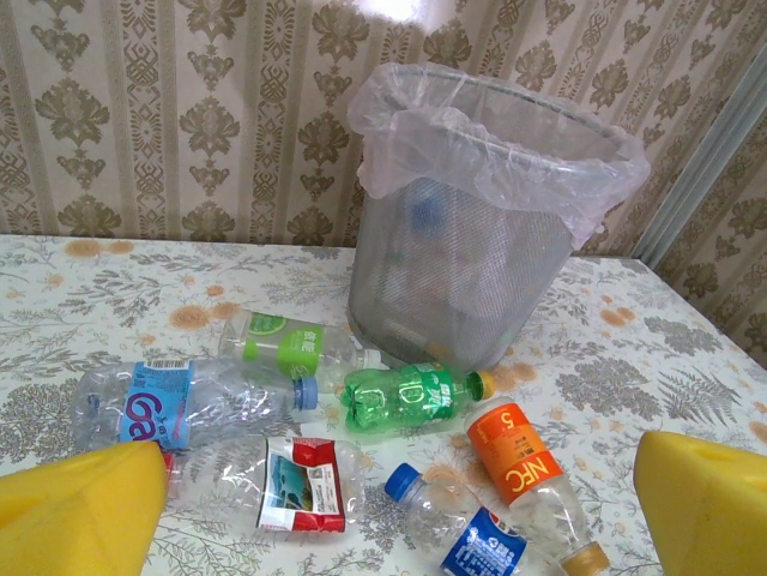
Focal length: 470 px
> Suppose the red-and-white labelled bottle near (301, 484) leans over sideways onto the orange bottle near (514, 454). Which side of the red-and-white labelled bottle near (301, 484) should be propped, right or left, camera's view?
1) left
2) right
2
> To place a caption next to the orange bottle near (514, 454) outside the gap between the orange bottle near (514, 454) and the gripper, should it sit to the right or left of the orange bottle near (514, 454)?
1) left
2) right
2
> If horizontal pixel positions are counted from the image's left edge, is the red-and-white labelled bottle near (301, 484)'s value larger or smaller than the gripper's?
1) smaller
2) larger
1
